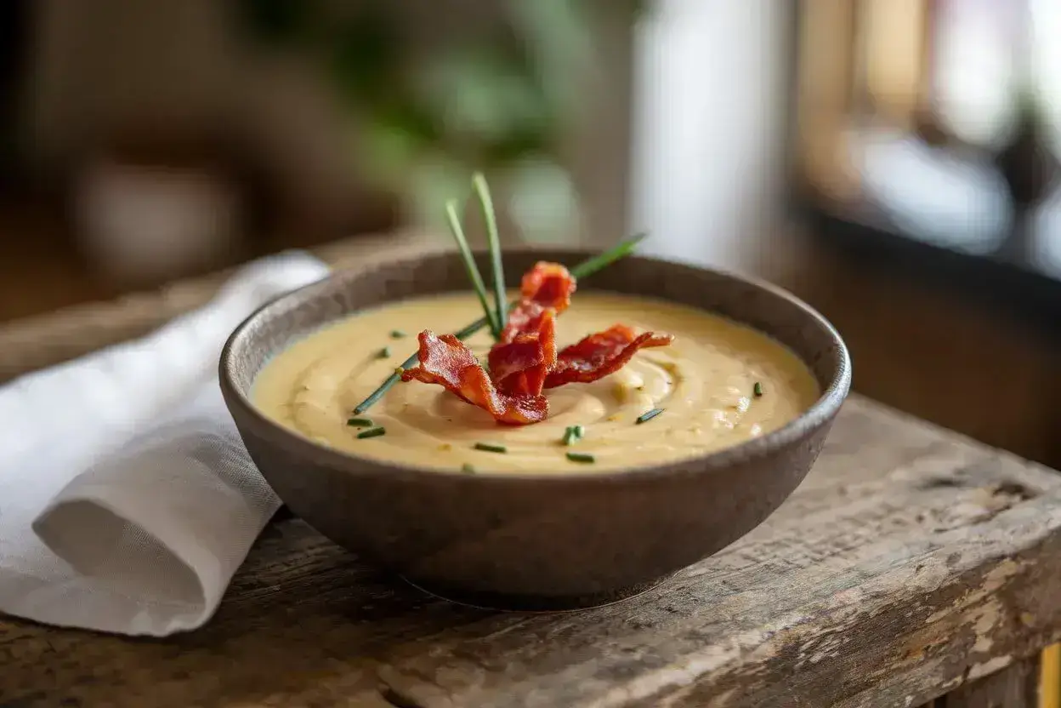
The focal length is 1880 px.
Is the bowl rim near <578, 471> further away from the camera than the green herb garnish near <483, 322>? no
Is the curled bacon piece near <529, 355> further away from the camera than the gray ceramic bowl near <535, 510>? yes
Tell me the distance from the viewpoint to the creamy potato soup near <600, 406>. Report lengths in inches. 19.5 inches
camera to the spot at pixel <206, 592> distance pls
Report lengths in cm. 47.4 centimeters
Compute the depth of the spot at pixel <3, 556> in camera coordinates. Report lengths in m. 0.500 meters
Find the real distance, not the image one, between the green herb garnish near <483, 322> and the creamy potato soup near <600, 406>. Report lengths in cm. 6.4 centimeters
